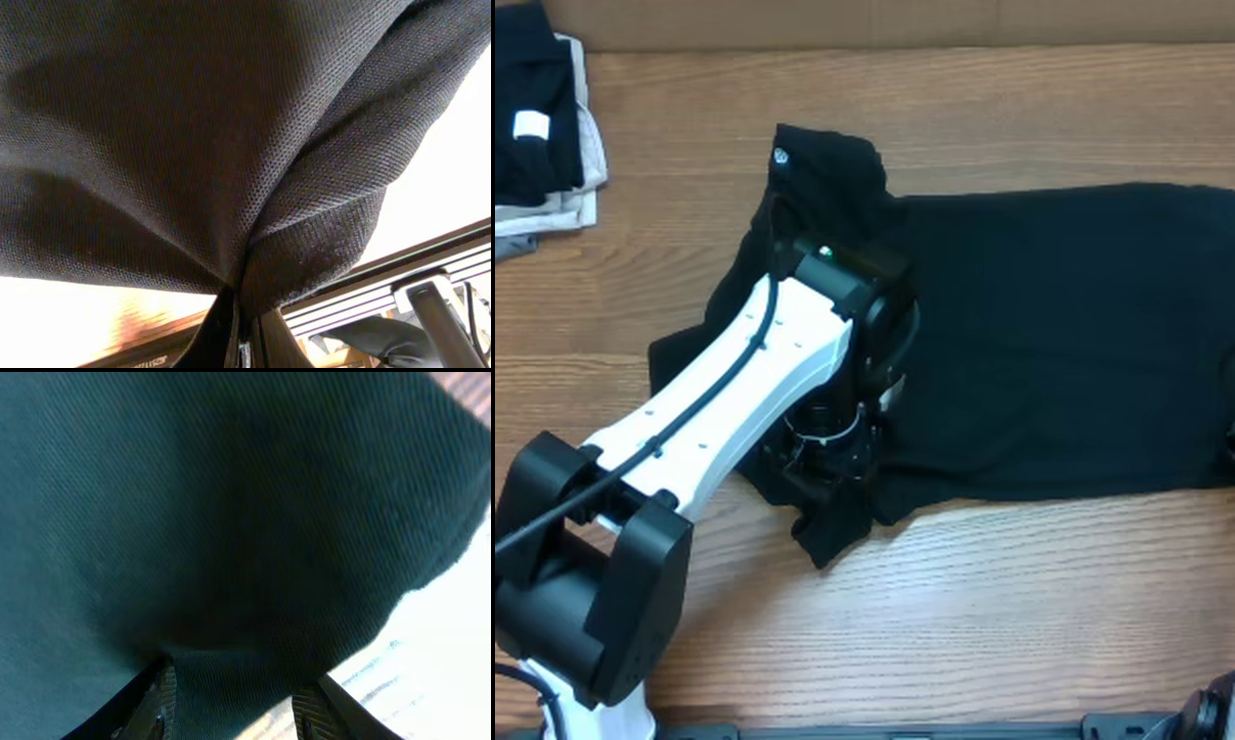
what is distance of the black cloth near [164, 505] to the camera
I need it in inches.
Answer:
3.1 in.
Tell me the distance from the camera to point [64, 389]. I need it in inches.
Answer:
2.7 in.
Find the depth of point [484, 391]. I need it in inches.
Answer:
2.7 in.
So how far is the black cloth near [164, 505] from point [134, 446], in inches?
Answer:
0.6 in.
Depth estimate for point [43, 511], please. I need it in inches.
Answer:
3.2 in.
